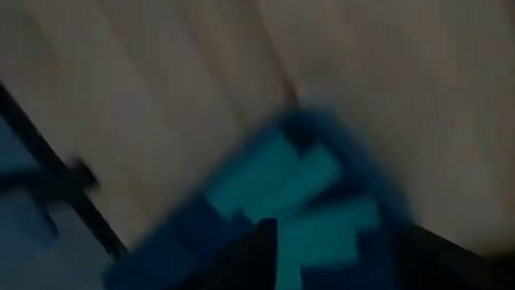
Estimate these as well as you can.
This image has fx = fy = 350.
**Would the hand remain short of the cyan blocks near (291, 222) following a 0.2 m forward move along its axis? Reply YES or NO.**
NO

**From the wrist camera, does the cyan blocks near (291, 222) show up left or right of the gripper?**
left

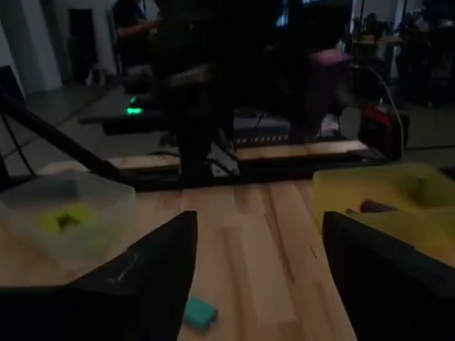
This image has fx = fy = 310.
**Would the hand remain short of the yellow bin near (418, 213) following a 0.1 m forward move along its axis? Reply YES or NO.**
YES

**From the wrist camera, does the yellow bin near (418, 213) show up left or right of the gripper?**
right

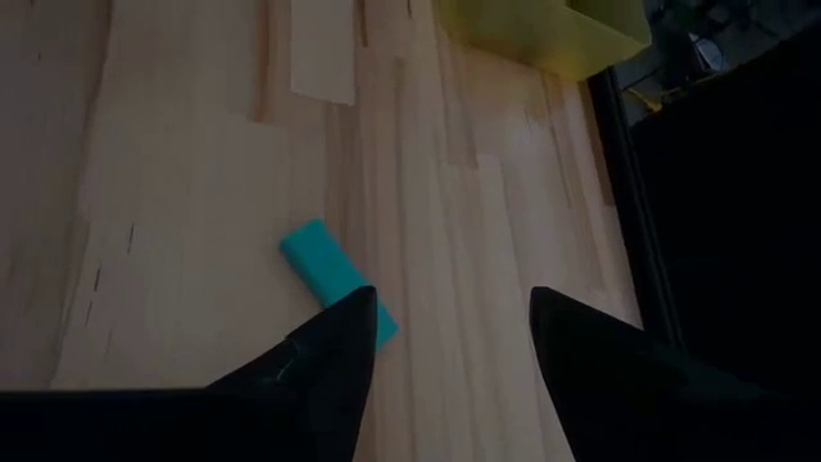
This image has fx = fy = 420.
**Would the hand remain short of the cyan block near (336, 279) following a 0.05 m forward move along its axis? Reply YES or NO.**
YES

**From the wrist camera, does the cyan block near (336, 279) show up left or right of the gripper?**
left

